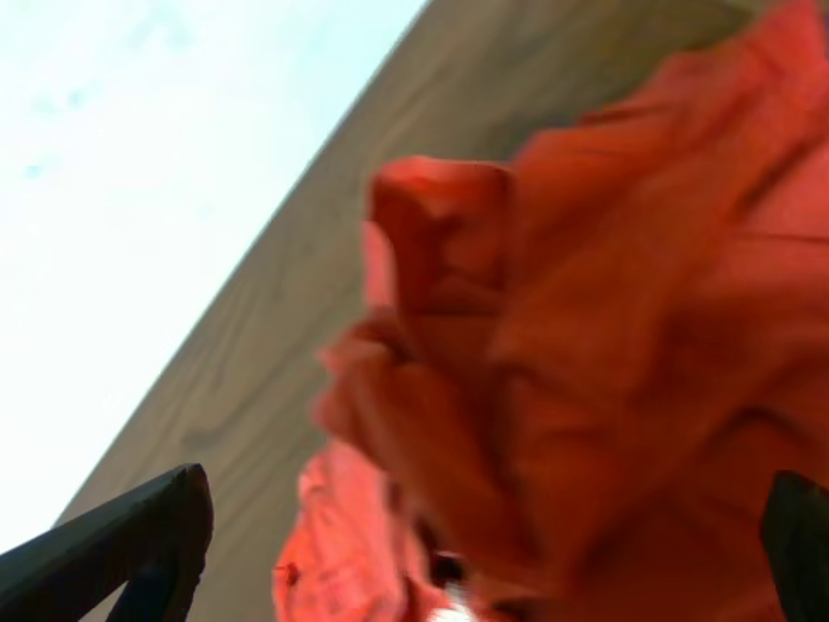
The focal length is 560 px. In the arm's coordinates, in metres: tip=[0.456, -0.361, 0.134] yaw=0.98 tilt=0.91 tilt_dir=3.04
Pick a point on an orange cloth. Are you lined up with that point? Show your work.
Orange cloth: at (705, 301)
Spot straight below the gripper: (562, 513)
Gap right in the image: about 0.034 m
Gap up in the image: about 0.042 m
Image right, in the arm's axes = (cos(yaw), sin(yaw)) = (cos(0.98), sin(0.98)) = (0.557, 0.830)
Image up, in the arm's axes = (-sin(yaw), cos(yaw)) = (-0.830, 0.557)
Move = gap right * image right + gap up * image up = 0.034 * (0.557, 0.830) + 0.042 * (-0.830, 0.557) = (-0.016, 0.052) m
New position = tip + move = (0.456, -0.361) + (-0.016, 0.052) = (0.440, -0.309) m
Length of the move = sqrt((-0.016)^2 + 0.052^2) = 0.054 m
Lined up (within 0.02 m)? 0.054 >= 0.02, so no
